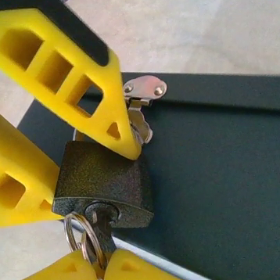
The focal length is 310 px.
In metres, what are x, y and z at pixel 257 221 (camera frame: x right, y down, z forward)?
(0.034, 0.024, 0.093)

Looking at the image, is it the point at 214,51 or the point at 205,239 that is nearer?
the point at 205,239

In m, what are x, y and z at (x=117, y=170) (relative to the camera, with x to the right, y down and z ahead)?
(-0.008, 0.010, 0.104)

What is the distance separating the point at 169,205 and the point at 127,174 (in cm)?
1.8

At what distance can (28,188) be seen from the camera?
0.310 feet

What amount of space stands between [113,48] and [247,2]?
0.528 ft

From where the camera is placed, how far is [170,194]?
0.109 meters

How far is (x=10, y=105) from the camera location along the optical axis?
43.9cm

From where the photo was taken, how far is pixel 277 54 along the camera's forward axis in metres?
0.295

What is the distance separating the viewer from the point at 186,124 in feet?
0.409

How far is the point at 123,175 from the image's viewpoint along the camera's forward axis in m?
0.103

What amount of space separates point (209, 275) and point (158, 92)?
0.250ft

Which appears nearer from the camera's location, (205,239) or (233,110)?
(205,239)

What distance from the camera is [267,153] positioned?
0.104 metres

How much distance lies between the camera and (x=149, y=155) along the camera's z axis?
0.123 meters

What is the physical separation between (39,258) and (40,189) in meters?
0.203
